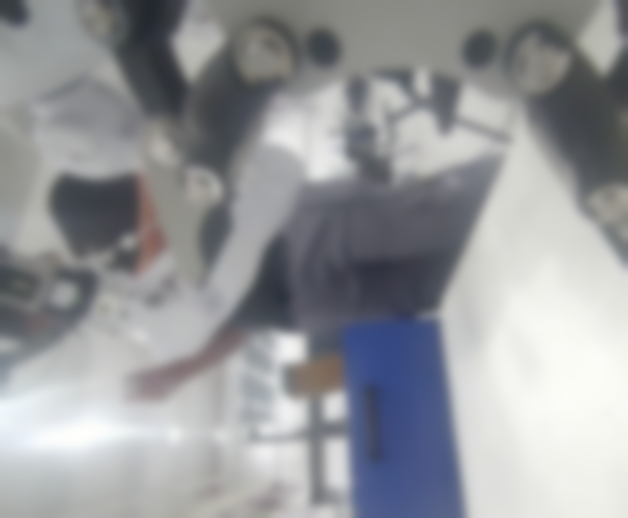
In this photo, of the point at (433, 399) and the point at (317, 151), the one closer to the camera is the point at (433, 399).
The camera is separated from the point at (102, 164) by 64.4 cm.
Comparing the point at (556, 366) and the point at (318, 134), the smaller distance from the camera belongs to the point at (556, 366).
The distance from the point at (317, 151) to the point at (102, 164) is 564.3 cm.
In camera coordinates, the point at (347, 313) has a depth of 107.1 cm.
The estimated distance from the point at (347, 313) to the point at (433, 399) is 47.6 cm.
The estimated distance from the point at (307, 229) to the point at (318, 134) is 551.0 cm.
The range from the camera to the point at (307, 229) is 94.4 cm.
